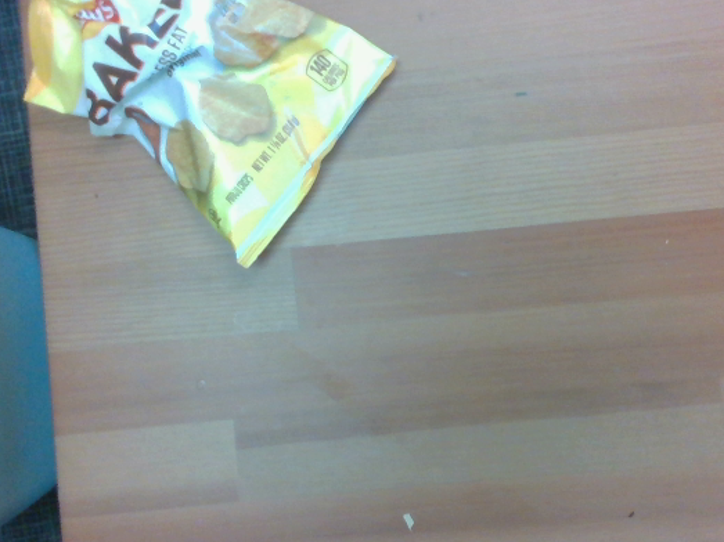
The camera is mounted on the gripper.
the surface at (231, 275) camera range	17.5 in.
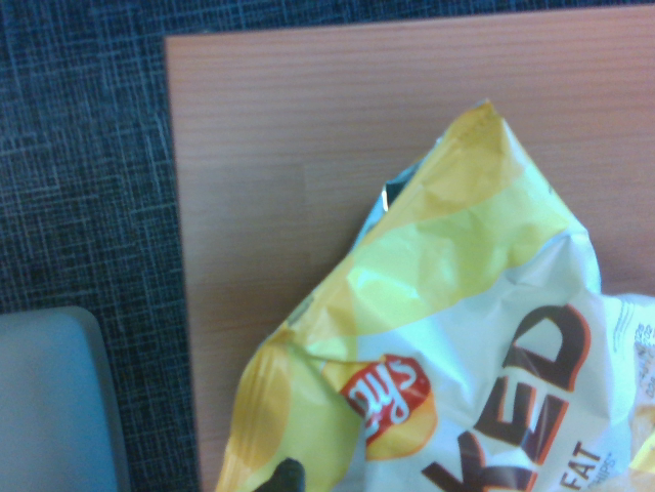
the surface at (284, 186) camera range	7.3 in.
